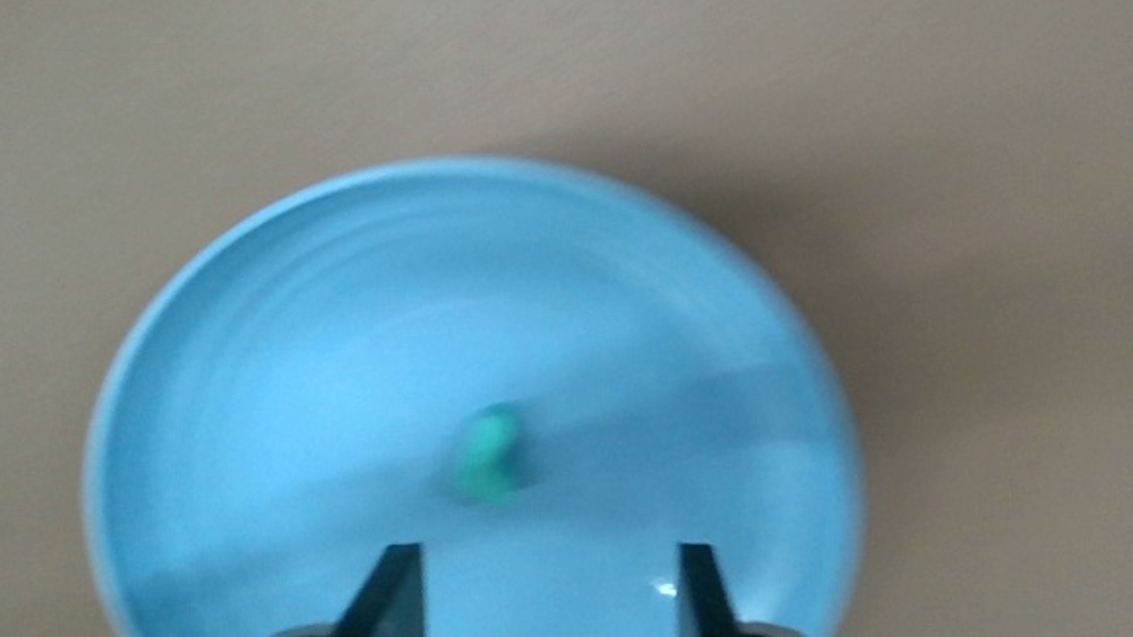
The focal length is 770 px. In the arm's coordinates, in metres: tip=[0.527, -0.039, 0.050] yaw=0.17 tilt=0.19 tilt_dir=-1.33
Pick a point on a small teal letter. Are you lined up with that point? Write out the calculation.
Small teal letter: pixel (486, 457)
Going straight down, the gripper lands at: (556, 462)
Offset right in the picture ≈ -0.019 m
Offset up in the picture ≈ 0.004 m
Picture right, in the arm's axes = (cos(yaw), sin(yaw)) = (cos(0.17), sin(0.17)) = (0.986, 0.169)
Picture up, in the arm's axes = (-sin(yaw), cos(yaw)) = (-0.169, 0.986)
Move = offset right × picture right + offset up × picture up = -0.019 × (0.986, 0.169) + 0.004 × (-0.169, 0.986) = (-0.019, 0.001) m
New position = tip + move = (0.527, -0.039) + (-0.019, 0.001) = (0.508, -0.038) m
Length of the move = √((-0.019)² + 0.001²) = 0.019 m
Lined up (within 0.02 m)? 0.019 < 0.02, so yes
